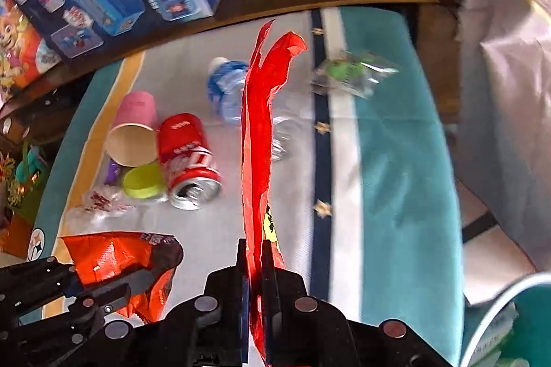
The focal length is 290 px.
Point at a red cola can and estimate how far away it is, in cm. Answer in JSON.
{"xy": [191, 177], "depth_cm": 26.1}
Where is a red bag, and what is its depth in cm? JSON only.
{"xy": [263, 80], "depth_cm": 12.2}
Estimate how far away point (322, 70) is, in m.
0.310
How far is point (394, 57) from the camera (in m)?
0.317
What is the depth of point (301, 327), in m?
0.073
